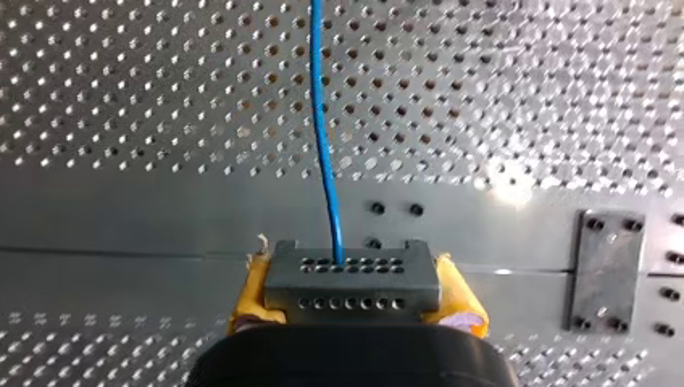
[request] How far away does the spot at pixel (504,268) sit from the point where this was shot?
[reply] Approx. 39.1 centimetres.
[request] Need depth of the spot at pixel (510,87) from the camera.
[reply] Approx. 37.2 centimetres.
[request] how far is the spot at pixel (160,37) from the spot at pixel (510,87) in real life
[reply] Approx. 26.5 centimetres.
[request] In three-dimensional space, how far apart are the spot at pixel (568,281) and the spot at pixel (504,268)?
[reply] Approx. 5.3 centimetres.
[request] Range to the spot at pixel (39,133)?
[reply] Approx. 37.0 centimetres.
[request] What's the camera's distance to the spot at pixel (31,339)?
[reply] Approx. 39.3 centimetres.
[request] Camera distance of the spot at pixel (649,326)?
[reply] Approx. 39.9 centimetres.
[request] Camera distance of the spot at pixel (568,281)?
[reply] Approx. 39.3 centimetres.
